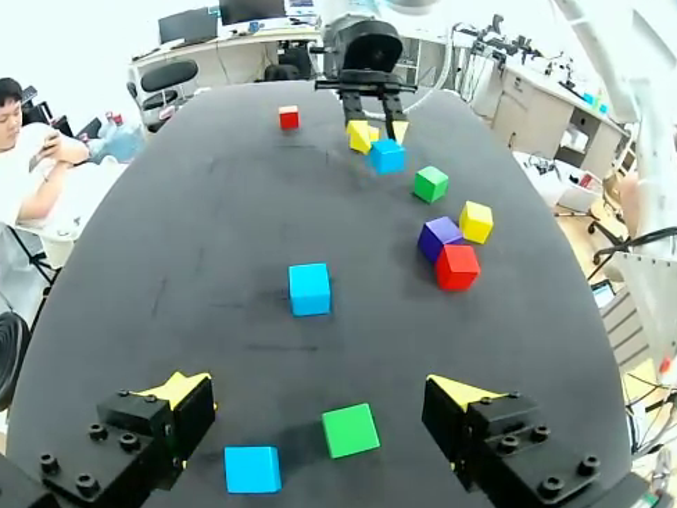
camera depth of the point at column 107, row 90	1.554 meters.
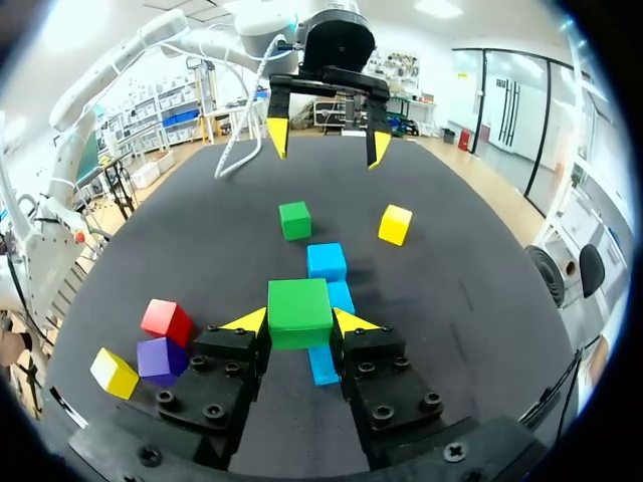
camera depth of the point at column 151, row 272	0.199 meters.
